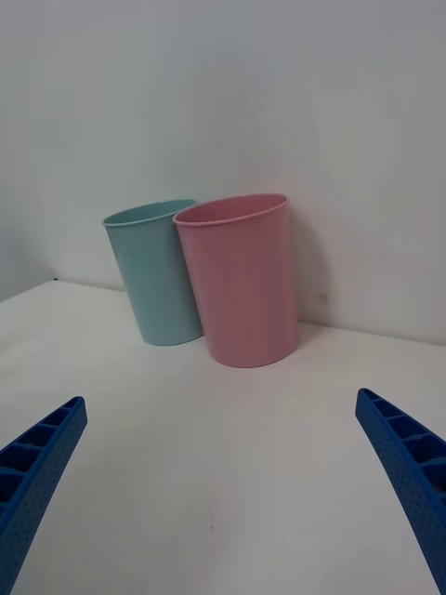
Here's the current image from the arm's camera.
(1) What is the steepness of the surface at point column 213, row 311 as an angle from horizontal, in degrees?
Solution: 88 deg.
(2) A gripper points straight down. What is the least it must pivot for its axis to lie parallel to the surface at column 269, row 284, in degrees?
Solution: 1 deg.
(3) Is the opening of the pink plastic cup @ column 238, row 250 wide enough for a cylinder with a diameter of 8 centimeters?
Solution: Yep.
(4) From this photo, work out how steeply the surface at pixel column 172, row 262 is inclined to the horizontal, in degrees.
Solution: 88 deg.
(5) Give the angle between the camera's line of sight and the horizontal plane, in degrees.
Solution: 24 deg.
